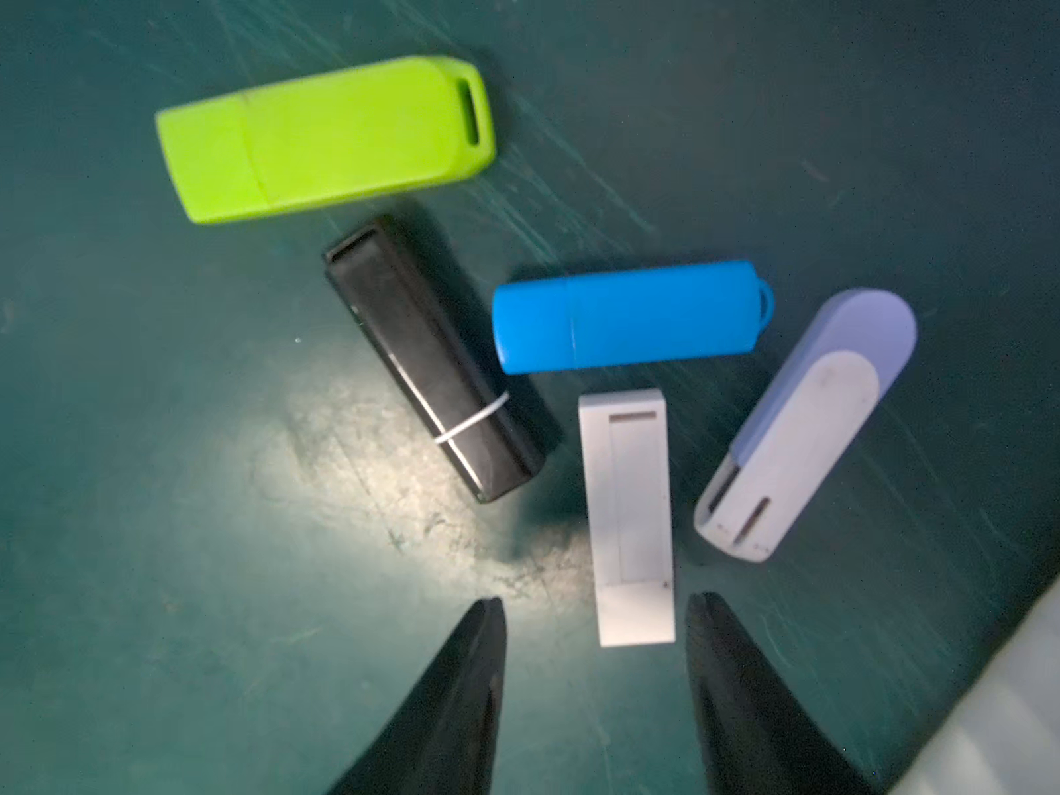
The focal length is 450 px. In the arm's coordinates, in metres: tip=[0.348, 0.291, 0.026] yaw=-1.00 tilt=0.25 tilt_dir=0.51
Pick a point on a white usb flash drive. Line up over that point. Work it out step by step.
White usb flash drive: at (619, 418)
Spot straight below the gripper: (584, 586)
Gap right in the image ≈ 0.006 m
Gap up in the image ≈ 0.043 m
Image right, in the arm's axes = (cos(yaw), sin(yaw)) = (cos(-1.00), sin(-1.00)) = (0.540, -0.841)
Image up, in the arm's axes = (-sin(yaw), cos(yaw)) = (0.841, 0.540)
Move = gap right × image right + gap up × image up = 0.006 × (0.540, -0.841) + 0.043 × (0.841, 0.540) = (0.039, 0.018) m
New position = tip + move = (0.348, 0.291) + (0.039, 0.018) = (0.387, 0.309) m
Length of the move = √(0.039² + 0.018²) = 0.043 m
Lined up already (within 0.02 m)? 0.043 ≥ 0.02, so no
